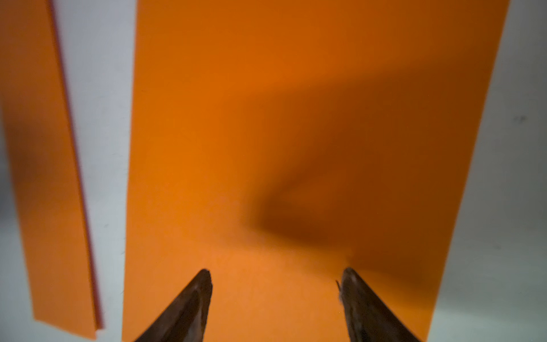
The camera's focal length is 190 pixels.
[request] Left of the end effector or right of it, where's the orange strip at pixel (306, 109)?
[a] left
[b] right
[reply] b
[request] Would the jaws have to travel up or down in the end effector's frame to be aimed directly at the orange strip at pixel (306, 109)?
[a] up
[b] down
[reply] a
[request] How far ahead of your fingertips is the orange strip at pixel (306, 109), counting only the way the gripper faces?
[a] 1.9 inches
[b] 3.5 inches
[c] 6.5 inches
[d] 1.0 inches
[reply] a
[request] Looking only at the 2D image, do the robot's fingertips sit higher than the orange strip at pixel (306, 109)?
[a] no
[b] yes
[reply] a
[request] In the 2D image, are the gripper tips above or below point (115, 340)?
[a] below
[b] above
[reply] b
